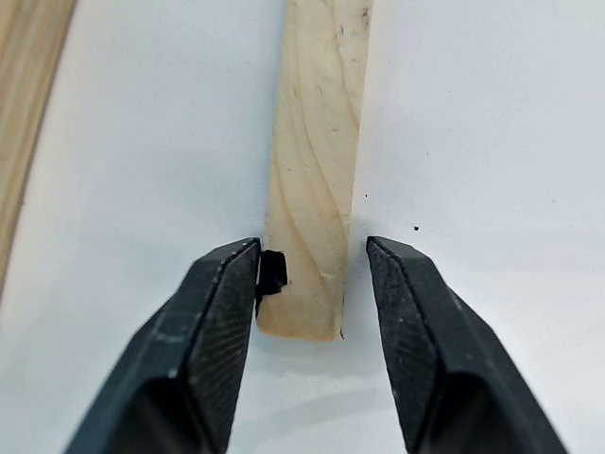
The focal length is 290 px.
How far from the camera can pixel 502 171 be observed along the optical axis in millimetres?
103

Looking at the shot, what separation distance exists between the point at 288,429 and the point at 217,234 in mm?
76

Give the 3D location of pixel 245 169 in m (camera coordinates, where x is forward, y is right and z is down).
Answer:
(0.106, -0.024, -0.024)

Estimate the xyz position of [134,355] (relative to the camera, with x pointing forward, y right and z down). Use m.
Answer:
(0.058, -0.035, 0.024)

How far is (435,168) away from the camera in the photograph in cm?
10.3

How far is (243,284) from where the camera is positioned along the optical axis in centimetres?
8.1

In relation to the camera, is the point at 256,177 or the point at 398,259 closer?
the point at 398,259

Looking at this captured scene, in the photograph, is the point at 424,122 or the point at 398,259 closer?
the point at 398,259

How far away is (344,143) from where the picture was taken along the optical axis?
9.4 cm

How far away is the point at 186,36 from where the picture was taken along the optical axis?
0.107m

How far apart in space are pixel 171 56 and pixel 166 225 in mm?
64

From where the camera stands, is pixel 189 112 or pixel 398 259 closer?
pixel 398 259

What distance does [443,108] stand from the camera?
0.103m

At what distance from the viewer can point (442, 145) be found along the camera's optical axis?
10.3cm

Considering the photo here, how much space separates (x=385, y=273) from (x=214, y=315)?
0.047m

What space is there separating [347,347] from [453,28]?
0.120 m

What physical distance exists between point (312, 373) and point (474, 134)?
0.339 feet

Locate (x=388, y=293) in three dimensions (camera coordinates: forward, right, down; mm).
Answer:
(79, 22, 16)

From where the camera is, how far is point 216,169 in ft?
0.350

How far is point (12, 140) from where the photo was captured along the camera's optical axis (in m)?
0.106

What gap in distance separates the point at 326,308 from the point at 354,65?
8.0 cm
